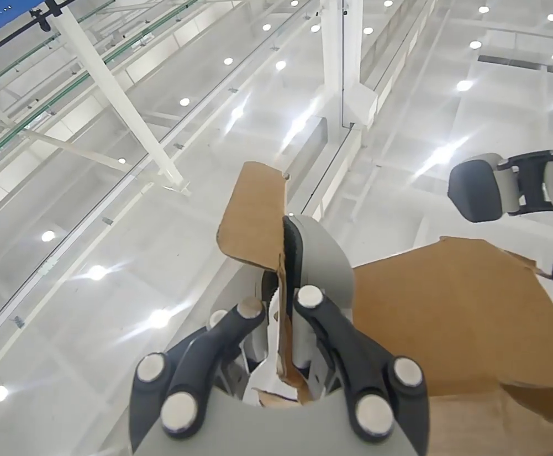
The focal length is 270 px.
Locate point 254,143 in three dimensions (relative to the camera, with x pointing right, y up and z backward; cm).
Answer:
(-33.3, 148.4, -475.4)

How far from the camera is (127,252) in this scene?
4000 millimetres

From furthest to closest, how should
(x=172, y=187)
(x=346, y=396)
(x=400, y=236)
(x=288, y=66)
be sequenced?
(x=288, y=66) → (x=172, y=187) → (x=400, y=236) → (x=346, y=396)

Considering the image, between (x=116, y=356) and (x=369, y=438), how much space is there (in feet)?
13.887

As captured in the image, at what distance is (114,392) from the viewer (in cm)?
313.0

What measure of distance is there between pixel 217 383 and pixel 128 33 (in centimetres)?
635.2

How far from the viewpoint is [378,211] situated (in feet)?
12.905

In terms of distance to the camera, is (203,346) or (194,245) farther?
(194,245)

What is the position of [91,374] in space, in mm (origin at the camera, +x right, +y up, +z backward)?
(-2366, -1888, -3200)

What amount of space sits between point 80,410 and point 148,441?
4.387 meters

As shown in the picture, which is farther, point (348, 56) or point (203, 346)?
point (348, 56)

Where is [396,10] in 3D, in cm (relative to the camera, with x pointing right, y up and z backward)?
(224.7, 405.1, -487.4)

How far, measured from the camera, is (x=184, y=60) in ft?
17.101

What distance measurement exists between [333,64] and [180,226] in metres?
3.446

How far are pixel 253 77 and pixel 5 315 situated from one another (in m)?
5.637

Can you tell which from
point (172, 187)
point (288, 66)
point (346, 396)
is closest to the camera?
point (346, 396)

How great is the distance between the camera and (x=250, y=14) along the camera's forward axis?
5771mm

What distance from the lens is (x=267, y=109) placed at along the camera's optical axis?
5.065 m

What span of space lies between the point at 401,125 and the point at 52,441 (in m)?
6.571

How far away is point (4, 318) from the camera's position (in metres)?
3.131

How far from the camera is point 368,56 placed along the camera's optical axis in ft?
15.757

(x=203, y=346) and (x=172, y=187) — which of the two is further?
(x=172, y=187)

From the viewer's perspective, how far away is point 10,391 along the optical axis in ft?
9.828
